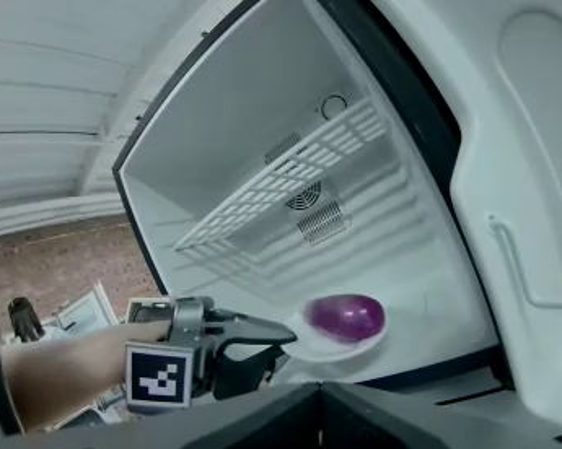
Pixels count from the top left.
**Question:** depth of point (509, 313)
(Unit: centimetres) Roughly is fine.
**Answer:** 7 centimetres

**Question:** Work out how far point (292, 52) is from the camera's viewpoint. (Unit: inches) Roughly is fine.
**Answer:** 12 inches

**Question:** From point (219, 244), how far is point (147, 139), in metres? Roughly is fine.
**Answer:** 0.22 metres

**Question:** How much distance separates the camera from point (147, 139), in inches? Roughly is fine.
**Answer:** 14 inches

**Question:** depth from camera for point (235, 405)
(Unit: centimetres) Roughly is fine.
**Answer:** 7 centimetres

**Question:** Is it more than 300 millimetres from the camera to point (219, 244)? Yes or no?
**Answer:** Yes

